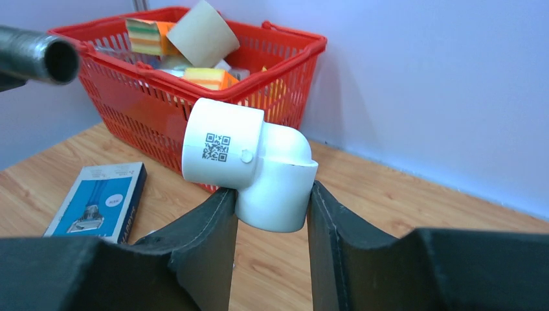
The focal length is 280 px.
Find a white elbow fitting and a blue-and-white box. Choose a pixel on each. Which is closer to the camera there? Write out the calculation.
White elbow fitting: at (246, 155), depth ≈ 10.6 cm
Blue-and-white box: at (98, 210), depth ≈ 45.5 cm
Comparison: 10.6 < 45.5
Closer to the camera: white elbow fitting
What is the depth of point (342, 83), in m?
0.594
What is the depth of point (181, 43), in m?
0.550
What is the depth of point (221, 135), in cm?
10.6
